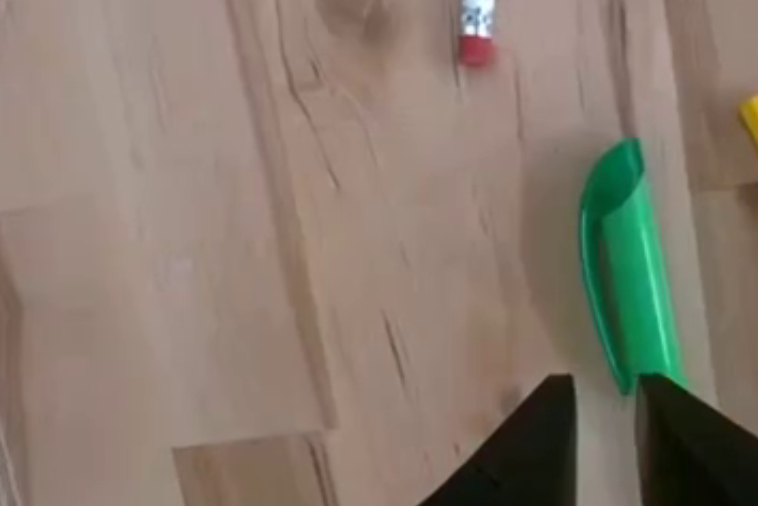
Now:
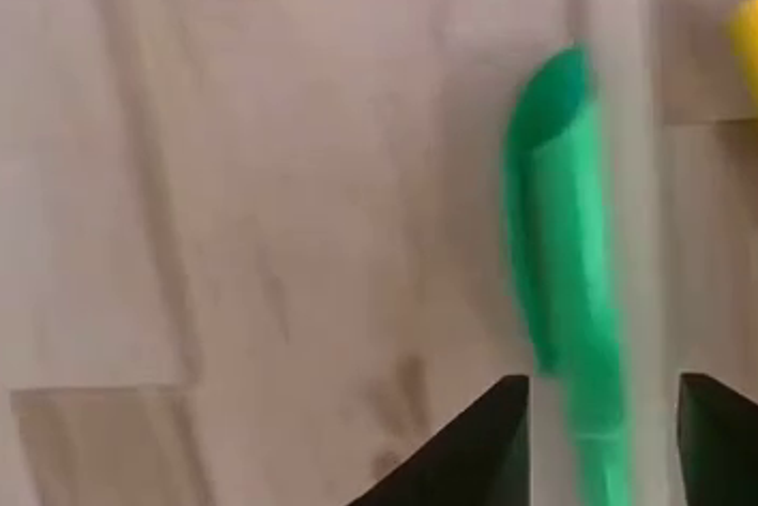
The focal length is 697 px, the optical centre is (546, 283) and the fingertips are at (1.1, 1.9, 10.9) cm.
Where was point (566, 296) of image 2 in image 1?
[635, 331]
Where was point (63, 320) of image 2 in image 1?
[220, 385]
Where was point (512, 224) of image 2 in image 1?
[589, 276]
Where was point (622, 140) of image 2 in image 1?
[667, 205]
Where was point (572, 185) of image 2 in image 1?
[635, 241]
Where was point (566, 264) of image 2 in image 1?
[633, 306]
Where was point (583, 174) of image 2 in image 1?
[642, 232]
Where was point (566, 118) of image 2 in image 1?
[626, 191]
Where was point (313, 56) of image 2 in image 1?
[423, 160]
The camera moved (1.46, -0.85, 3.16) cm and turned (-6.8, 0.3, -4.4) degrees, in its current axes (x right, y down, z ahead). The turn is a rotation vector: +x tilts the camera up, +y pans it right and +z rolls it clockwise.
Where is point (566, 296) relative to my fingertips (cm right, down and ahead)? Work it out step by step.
Same point in image 1: (635, 331)
Lens distortion: small
Without the rotation = (635, 331) rotated by (6.8, -0.3, 4.4) degrees = (630, 255)
Disparity in x = 630 - 566 = 64 px
Pixels from centre = 630 - 546 = 84 px
Depth = (focal length * move right - pixels from centre * move ahead) / disparity = (697 * 1.46 - 84 * 3.16) / 64 = (1017.62 - 265.44) / 64 = 752.18 / 64 = 11.8 cm
Right of the camera = (x - centre x) * depth / focal length = (566 - 546) * 11.8 / 697 = 0.3 cm
Down from the camera = (y - centre y) * depth / focal length = (296 - 283) * 11.8 / 697 = 0.2 cm
From the fingertips = (right, down, depth) - fingertips = (0.3, 0.2, 11.8) - (1.1, 1.9, 10.9) = (-0.8, -1.7, 0.9) cm
Is that point where the fingertips would close? maybe
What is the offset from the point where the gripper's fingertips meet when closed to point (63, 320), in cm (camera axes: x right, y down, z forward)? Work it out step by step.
Same point in image 1: (220, 385)
Lens distortion: small
Without the rotation = (220, 385) rotated by (6.8, -0.3, 4.4) degrees = (215, 277)
Disparity in x = 215 - 63 = 152 px
Pixels from centre = 215 - 546 = -331 px
Depth = (focal length * move right - pixels from centre * move ahead) / disparity = (697 * 1.46 - (-331) * 3.16) / 152 = (1017.62 - (-1045.96)) / 152 = 2063.58 / 152 = 13.6 cm
Right of the camera: about -9.6 cm
Down from the camera: about 0.7 cm
From the fingertips = (right, down, depth) - fingertips = (-9.6, 0.7, 13.6) - (1.1, 1.9, 10.9) = (-10.7, -1.2, 2.7) cm
Is that point where the fingertips would close? no
